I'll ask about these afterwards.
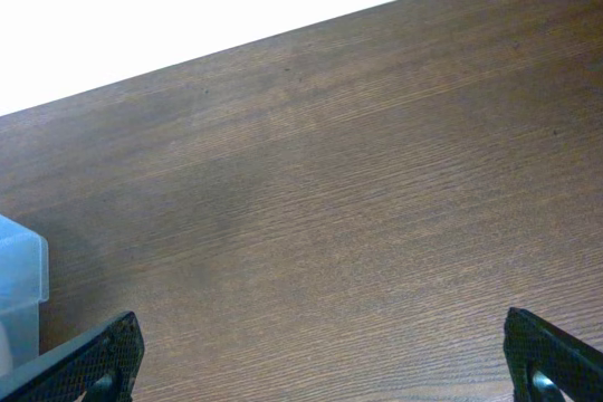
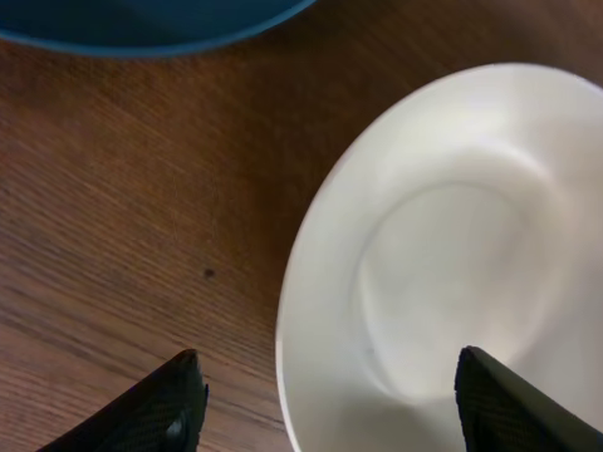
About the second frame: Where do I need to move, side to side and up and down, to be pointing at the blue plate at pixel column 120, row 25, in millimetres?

81 to the left and 73 up

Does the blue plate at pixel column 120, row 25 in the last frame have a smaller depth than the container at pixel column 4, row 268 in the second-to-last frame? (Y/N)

Y

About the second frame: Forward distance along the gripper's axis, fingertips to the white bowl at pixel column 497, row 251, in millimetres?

117

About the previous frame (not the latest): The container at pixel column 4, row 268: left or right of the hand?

left

